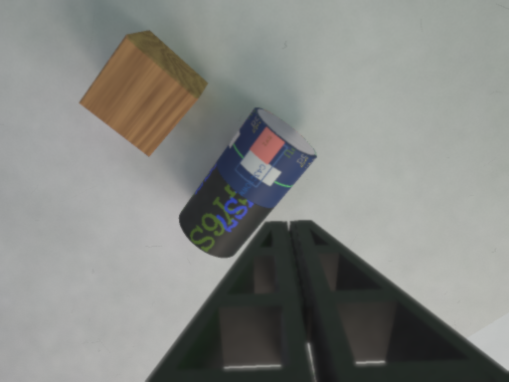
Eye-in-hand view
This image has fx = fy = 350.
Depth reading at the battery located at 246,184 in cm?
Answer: The battery located at 246,184 sits about 14.1 centimeters away.
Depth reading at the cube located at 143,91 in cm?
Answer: The cube located at 143,91 sits about 12.6 centimeters away.
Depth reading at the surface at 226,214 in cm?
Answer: The surface at 226,214 sits about 14.7 centimeters away.
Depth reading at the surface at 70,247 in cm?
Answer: The surface at 70,247 sits about 19.4 centimeters away.
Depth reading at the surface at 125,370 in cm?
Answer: The surface at 125,370 sits about 24.1 centimeters away.
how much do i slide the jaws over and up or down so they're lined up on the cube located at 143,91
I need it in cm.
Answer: That's 4.8 centimeters left and 3.2 centimeters up.
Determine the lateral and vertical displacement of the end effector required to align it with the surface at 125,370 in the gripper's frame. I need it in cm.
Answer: Jog 9.5 centimeters left and 16.1 centimeters down.
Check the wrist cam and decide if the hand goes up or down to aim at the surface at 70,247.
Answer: Go down to aim at the surface at 70,247.
